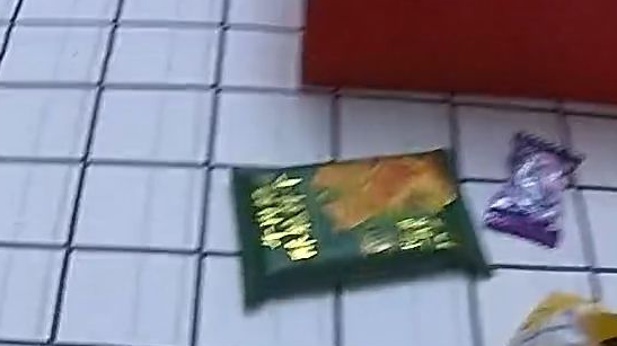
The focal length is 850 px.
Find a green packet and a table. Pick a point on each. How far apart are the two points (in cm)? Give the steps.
Green packet: pixel (358, 227), depth ≈ 28.8 cm
Table: pixel (16, 141), depth ≈ 31.1 cm
Gap across the image ≈ 13.5 cm
Depth gap = 31.1 - 28.8 = 2.3 cm
Straight-line distance = √(gap across the image² + depth gap²) = √(13.5² + 2.3²) = 13.7 cm
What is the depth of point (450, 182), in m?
0.308
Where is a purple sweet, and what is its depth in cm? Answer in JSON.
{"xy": [531, 189], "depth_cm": 30.7}
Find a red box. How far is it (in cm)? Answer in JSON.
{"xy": [601, 7], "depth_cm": 29.3}
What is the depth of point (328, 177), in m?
0.298
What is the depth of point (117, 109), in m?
0.323
